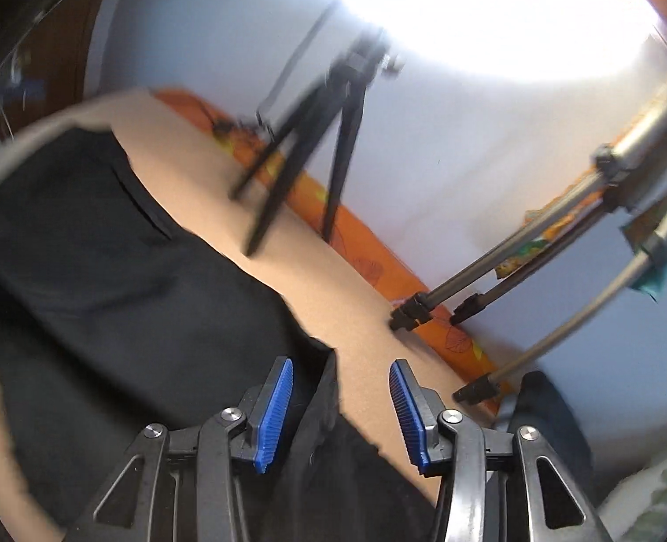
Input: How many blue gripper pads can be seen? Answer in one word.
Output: Two
Input: Does the spot located at (501, 251) appear deeper in the image than the spot located at (115, 274)? Yes or no?
Output: yes
Input: Along the viewing direction, how far away is the spot at (528, 244) (cm)? Tell me briefly.
Output: I'd estimate 18.8 centimetres.
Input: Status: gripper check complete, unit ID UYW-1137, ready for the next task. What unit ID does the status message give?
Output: The unit ID is UYW-1137.
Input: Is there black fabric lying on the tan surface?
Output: Yes, black fabric is lying on the tan surface.
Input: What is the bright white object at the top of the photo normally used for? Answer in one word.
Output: Lighting
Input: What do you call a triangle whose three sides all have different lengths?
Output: A scalene triangle
